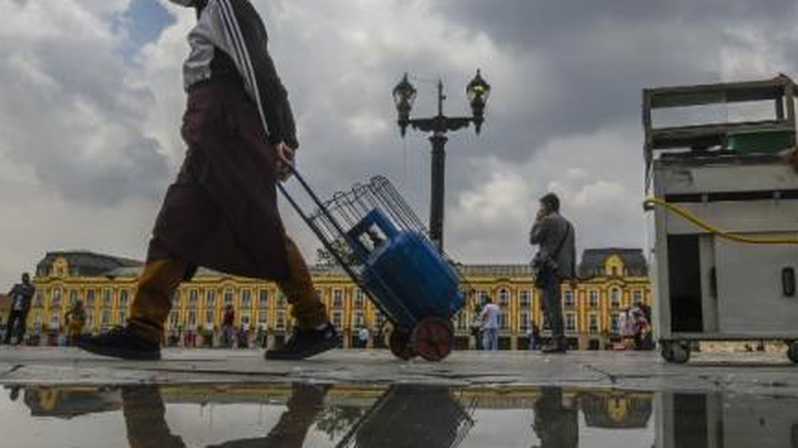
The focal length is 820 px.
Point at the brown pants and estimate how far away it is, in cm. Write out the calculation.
Pixel: (176, 273)
Opposite edges: (131, 299), (317, 292)
Size in pixels = √((317 - 131)² + (299 - 292)²) = 186 px
Real size ≈ 81.6 cm
Depth = focal length · real size / size in pixels = 820 · 81.6 / 186 = 359.7 cm
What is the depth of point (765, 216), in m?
4.029
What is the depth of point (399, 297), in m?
4.182
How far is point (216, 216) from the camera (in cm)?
365.6
